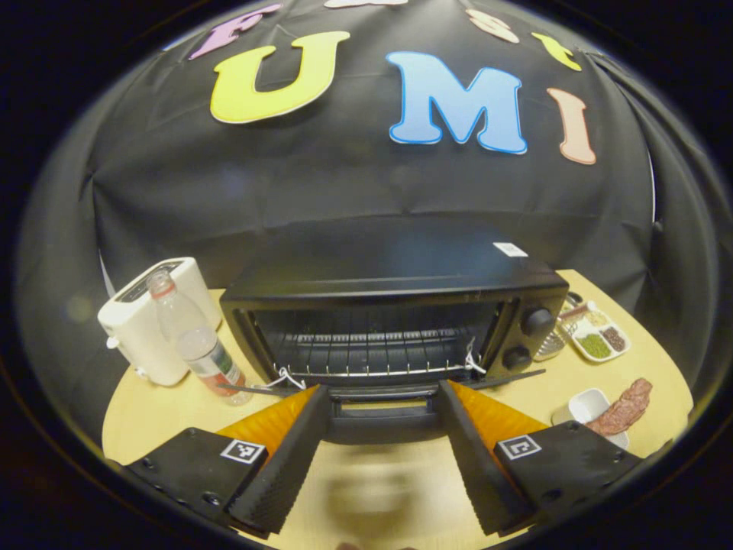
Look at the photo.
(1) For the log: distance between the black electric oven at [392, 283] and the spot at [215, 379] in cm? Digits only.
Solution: 25.0
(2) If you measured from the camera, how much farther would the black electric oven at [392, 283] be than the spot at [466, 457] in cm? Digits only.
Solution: 13.2
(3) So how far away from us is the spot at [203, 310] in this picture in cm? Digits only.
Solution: 40.2
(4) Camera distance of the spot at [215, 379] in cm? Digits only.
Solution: 23.1
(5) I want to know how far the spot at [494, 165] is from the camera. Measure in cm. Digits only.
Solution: 45.3
